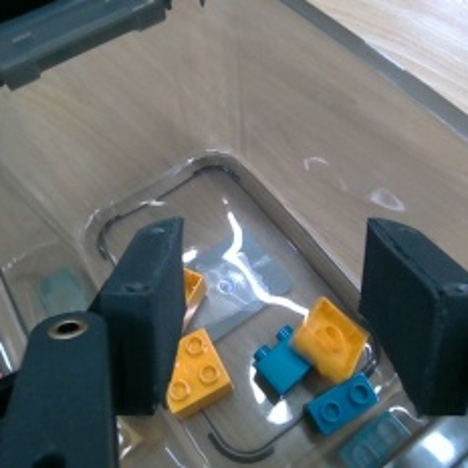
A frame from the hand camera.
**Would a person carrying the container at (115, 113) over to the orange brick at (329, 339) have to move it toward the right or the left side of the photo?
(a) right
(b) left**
(a)

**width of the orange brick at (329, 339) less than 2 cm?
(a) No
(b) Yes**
(a)

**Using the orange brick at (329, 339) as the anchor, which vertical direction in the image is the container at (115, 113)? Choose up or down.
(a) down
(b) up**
(b)

